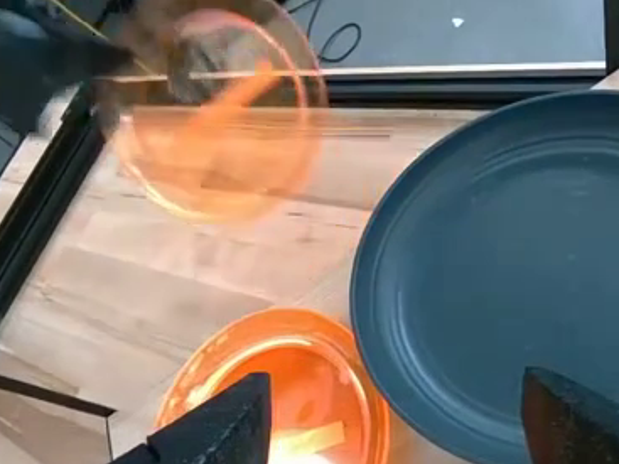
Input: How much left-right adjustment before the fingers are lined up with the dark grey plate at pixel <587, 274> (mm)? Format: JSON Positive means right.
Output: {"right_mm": 104}
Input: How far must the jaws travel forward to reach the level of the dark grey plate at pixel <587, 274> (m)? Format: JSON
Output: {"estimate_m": 0.156}
